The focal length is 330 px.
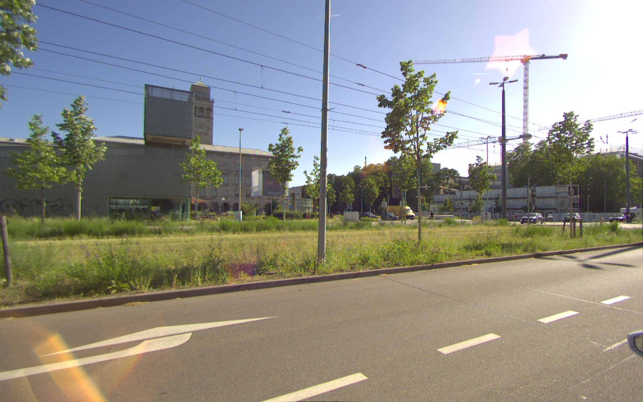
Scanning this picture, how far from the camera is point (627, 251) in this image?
11.8 m

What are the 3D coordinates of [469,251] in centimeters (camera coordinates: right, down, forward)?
(436, 138, 989)

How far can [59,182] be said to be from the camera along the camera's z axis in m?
29.8

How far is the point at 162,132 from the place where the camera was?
110 ft

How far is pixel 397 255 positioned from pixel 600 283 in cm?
422

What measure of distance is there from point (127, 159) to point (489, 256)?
3357cm

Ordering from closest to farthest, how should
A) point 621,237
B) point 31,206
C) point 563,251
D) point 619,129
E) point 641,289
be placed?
point 641,289 → point 563,251 → point 621,237 → point 31,206 → point 619,129

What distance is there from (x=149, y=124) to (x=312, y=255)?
31884mm

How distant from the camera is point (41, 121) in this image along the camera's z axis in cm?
2509

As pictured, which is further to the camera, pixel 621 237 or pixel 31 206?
pixel 31 206

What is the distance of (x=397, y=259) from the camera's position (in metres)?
8.21

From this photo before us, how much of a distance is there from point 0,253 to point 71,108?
12.5 m

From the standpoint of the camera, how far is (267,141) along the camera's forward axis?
1926 cm

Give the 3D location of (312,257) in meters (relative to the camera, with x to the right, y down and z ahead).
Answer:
(-0.27, 1.21, 7.72)

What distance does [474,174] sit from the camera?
31.0 m

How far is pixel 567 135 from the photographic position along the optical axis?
1546cm

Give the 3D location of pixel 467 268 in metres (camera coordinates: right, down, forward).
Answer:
(3.43, 1.49, 7.92)

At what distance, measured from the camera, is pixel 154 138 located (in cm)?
3644

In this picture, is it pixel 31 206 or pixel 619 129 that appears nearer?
pixel 31 206

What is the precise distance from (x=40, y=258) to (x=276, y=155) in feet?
46.9

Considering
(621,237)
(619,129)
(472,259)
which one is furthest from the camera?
(619,129)

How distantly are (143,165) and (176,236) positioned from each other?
23.8 m

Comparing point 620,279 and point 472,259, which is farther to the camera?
point 472,259
